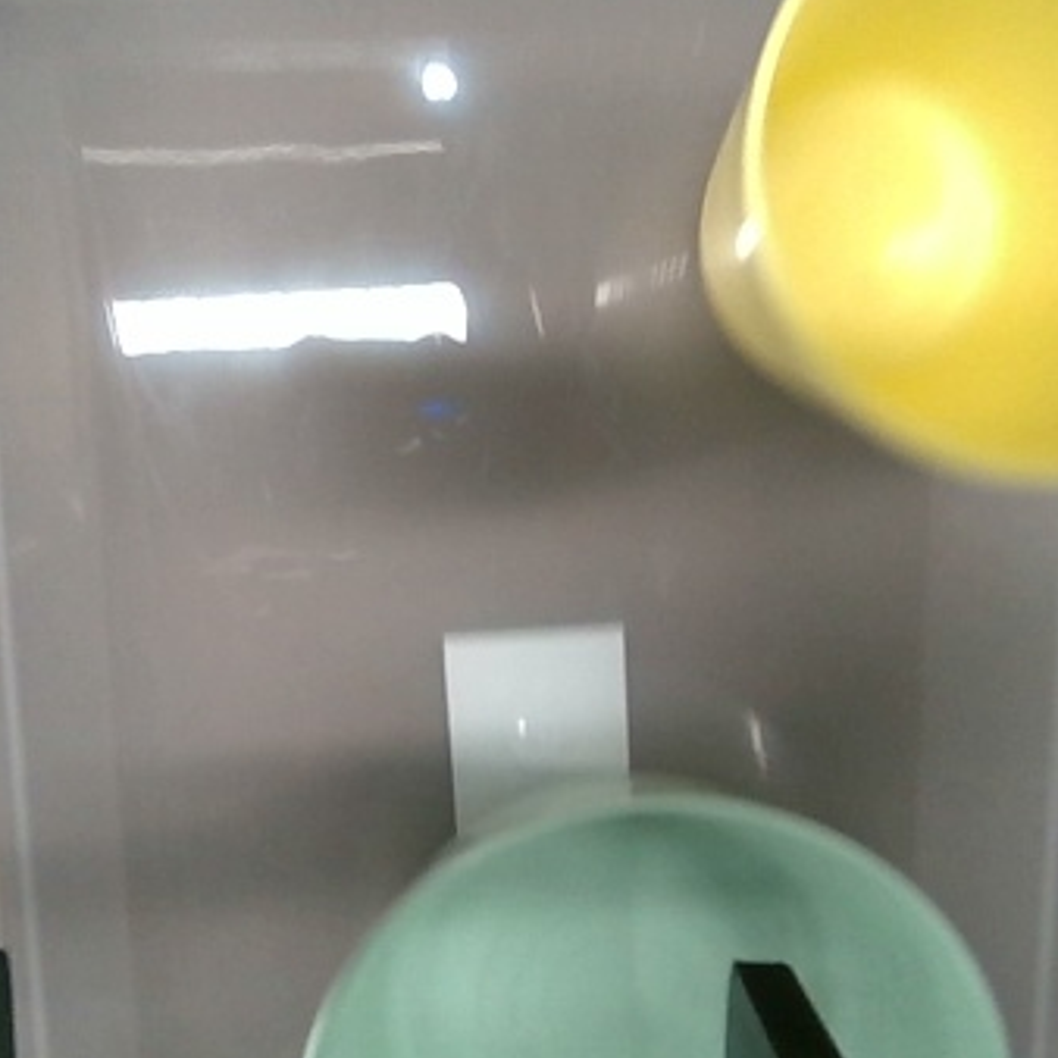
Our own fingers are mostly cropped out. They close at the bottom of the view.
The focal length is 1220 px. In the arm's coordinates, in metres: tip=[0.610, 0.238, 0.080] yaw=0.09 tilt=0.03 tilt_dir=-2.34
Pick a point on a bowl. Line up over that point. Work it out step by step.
Bowl: at (658, 1056)
Spot straight below the gripper: (410, 835)
Error right in the picture ≈ 0.051 m
Error up in the picture ≈ -0.049 m
Picture right, in the arm's axes = (cos(yaw), sin(yaw)) = (cos(0.09), sin(0.09)) = (0.996, 0.090)
Picture up, in the arm's axes = (-sin(yaw), cos(yaw)) = (-0.090, 0.996)
Move = error right * picture right + error up * picture up = 0.051 * (0.996, 0.090) + (-0.049) * (-0.090, 0.996) = (0.055, -0.044) m
Goal = tip + move = (0.610, 0.238) + (0.055, -0.044) = (0.665, 0.194) m
Distance to move = sqrt(0.055^2 + (-0.044)^2) = 0.070 m
Lined up before the move (within 0.02 m)? 0.070 >= 0.02, so no
